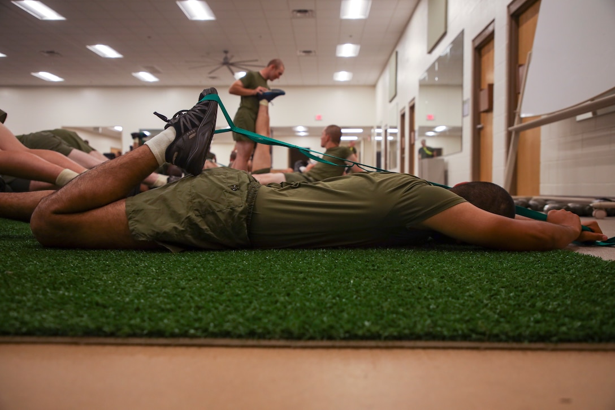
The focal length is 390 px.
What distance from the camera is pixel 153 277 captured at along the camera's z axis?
1036mm

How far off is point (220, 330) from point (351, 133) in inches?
651

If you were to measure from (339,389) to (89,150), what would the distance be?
366 cm

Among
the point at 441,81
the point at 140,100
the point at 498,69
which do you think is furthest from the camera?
the point at 140,100

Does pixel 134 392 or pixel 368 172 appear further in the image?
pixel 368 172

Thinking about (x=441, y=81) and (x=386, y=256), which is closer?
(x=386, y=256)

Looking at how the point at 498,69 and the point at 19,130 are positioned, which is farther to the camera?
the point at 19,130

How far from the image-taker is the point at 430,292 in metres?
0.91

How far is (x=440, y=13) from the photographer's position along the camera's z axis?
6.27 meters

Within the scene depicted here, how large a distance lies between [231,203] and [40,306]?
0.67 meters

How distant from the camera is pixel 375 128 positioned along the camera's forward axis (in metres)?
13.9

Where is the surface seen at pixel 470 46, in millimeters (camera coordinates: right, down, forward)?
(2198, -2141, 5262)

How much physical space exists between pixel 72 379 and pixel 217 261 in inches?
26.4

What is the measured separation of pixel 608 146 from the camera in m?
2.89

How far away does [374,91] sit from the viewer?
1367cm

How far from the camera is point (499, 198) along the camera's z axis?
1507 millimetres

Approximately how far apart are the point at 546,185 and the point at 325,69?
29.9 feet

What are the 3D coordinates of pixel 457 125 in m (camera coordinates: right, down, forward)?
(2.25, -1.20, 5.84)

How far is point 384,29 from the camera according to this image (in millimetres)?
8867

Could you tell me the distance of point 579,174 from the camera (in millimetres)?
3225

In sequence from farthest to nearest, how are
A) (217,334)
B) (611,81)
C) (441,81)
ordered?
(441,81) → (611,81) → (217,334)

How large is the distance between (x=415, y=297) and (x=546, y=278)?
17.2 inches

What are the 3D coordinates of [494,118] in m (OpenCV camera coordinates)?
(2.18, -1.01, 4.53)
